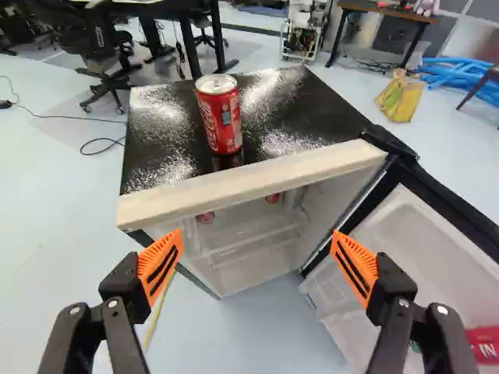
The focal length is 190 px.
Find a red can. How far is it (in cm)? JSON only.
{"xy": [217, 93], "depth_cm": 24.6}
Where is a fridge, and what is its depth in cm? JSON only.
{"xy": [364, 187], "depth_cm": 39.9}
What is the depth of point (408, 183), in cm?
31.4
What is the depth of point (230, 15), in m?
3.54
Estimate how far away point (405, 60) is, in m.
2.31
